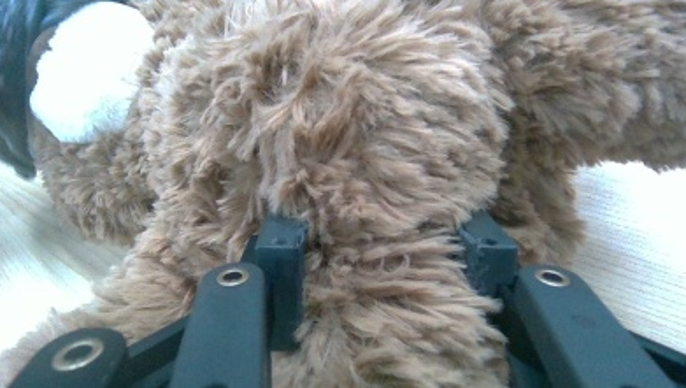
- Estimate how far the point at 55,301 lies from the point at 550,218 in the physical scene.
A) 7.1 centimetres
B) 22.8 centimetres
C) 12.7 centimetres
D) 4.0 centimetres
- B) 22.8 centimetres
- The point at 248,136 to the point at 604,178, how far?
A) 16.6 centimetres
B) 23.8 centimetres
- A) 16.6 centimetres
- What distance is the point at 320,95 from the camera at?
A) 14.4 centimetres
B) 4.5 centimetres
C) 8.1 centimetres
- C) 8.1 centimetres
